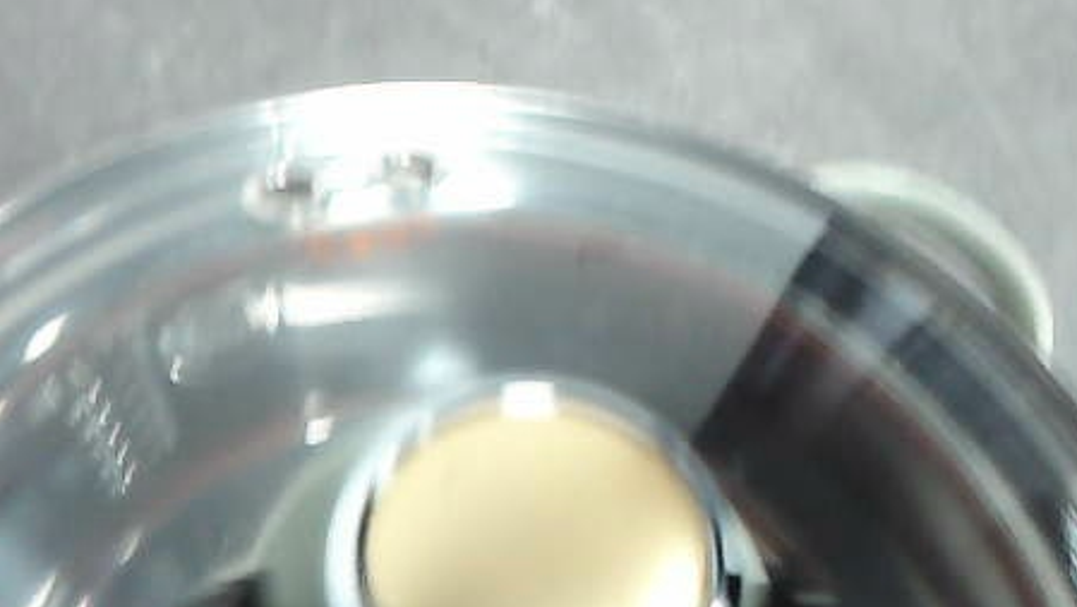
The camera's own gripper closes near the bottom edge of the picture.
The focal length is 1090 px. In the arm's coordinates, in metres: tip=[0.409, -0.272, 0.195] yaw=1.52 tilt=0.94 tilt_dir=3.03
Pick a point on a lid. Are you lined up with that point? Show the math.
Lid: at (243, 341)
Where the gripper would land if lowered straight down: (513, 605)
Offset right in the image ≈ -0.051 m
Offset up in the image ≈ 0.082 m
Image right, in the arm's axes = (cos(yaw), sin(yaw)) = (cos(1.52), sin(1.52)) = (0.051, 0.999)
Image up, in the arm's axes = (-sin(yaw), cos(yaw)) = (-0.999, 0.051)
Move = offset right × image right + offset up × image up = -0.051 × (0.051, 0.999) + 0.082 × (-0.999, 0.051) = (-0.085, -0.047) m
Goal = tip + move = (0.409, -0.272) + (-0.085, -0.047) = (0.324, -0.319) m
Distance to move = √((-0.085)² + (-0.047)²) = 0.097 m
Lined up (within 0.02 m)? 0.097 ≥ 0.02, so no
